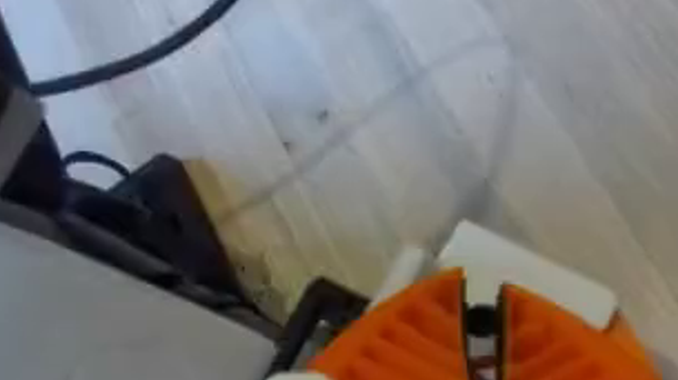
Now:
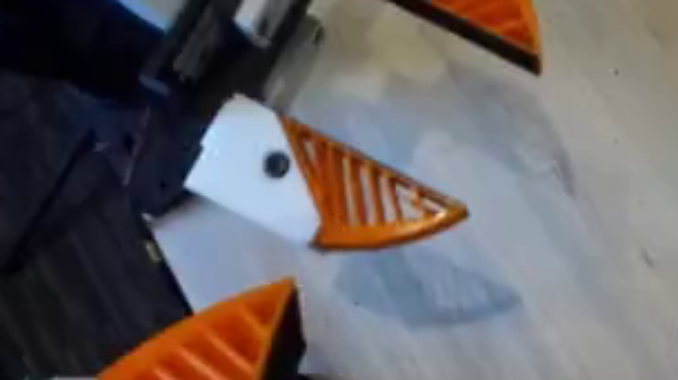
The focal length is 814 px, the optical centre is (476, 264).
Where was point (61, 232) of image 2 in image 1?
hidden
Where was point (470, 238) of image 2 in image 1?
out of view
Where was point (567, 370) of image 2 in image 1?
out of view
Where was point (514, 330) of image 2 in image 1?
out of view
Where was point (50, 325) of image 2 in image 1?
out of view
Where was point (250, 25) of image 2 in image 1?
out of view
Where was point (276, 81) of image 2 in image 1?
out of view
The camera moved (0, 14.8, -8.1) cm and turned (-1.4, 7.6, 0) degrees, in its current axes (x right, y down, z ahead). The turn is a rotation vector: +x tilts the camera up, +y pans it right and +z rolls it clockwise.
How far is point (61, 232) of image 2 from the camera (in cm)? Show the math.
Same point in image 1: hidden, so can't triangulate
Depth ≈ 149.9 cm
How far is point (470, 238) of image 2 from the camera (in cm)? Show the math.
Same point in image 1: out of view, so can't triangulate
Depth ≈ 46.5 cm
